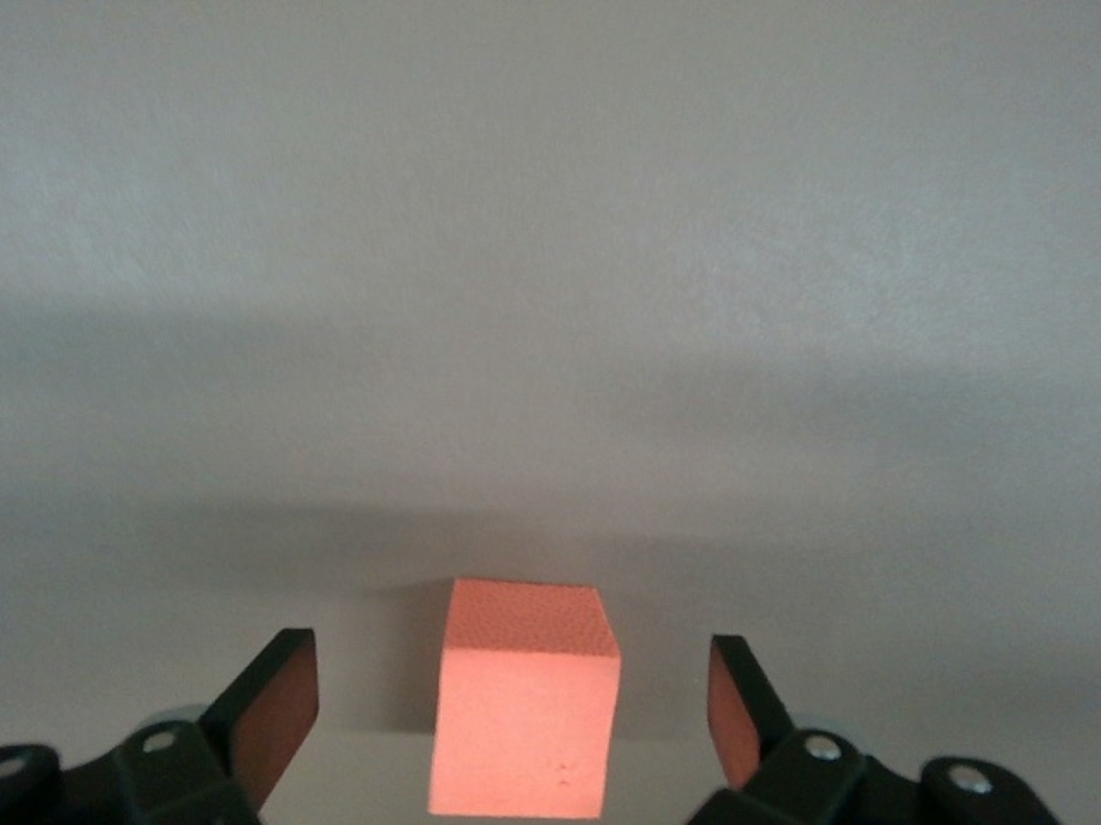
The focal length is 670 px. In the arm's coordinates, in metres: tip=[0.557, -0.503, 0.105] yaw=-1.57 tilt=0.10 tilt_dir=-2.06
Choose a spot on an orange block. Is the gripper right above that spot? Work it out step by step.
Orange block: pixel (525, 721)
Spot straight below the gripper: (507, 537)
Gap right in the picture ≈ 0.004 m
Gap up in the picture ≈ -0.047 m
Picture right, in the arm's axes = (cos(yaw), sin(yaw)) = (cos(-1.57), sin(-1.57)) = (0.001, -1.000)
Picture up, in the arm's axes = (-sin(yaw), cos(yaw)) = (1.000, 0.001)
Move = gap right * picture right + gap up * picture up = 0.004 * (0.001, -1.000) + (-0.047) * (1.000, 0.001) = (-0.047, -0.004) m
Target = tip + move = (0.557, -0.503) + (-0.047, -0.004) = (0.510, -0.507) m
Distance to move = sqrt((-0.047)^2 + (-0.004)^2) = 0.047 m
Lined up (within 0.02 m)? 0.047 >= 0.02, so no
